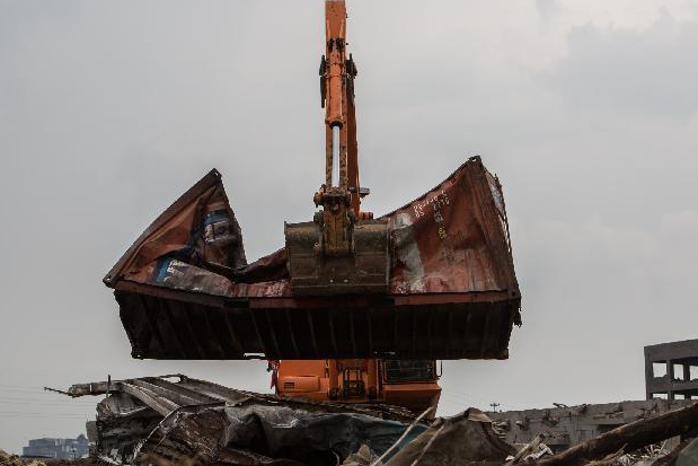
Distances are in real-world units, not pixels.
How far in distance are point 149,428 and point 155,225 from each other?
3.19 metres

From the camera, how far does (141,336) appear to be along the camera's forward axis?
8.54 m

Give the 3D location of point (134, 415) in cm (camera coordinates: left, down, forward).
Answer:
(249, 212, 1058)

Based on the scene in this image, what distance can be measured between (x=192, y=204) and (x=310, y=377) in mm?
3397

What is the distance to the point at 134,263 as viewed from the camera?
8135 mm

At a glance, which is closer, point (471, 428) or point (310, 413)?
point (471, 428)

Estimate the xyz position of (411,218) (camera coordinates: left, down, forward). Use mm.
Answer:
(-549, -129, 8115)

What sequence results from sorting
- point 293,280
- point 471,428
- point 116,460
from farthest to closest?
point 116,460, point 293,280, point 471,428

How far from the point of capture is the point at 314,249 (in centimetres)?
756

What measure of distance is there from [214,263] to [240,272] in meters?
0.32

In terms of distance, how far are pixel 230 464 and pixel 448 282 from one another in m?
2.45

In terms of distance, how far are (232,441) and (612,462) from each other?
3918mm

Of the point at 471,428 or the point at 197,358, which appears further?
the point at 197,358

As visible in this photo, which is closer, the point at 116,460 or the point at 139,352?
the point at 139,352

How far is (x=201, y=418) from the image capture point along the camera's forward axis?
26.7ft

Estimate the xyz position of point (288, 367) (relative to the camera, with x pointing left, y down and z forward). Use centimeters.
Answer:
(75, 165, 1125)

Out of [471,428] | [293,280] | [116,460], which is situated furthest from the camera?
[116,460]

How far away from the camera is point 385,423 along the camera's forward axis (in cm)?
803

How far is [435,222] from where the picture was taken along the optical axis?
8083 mm

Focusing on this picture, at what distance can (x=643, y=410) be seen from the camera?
18.8m

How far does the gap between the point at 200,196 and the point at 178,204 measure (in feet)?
0.76

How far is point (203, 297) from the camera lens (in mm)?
8004

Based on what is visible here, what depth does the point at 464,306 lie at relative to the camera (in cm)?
784
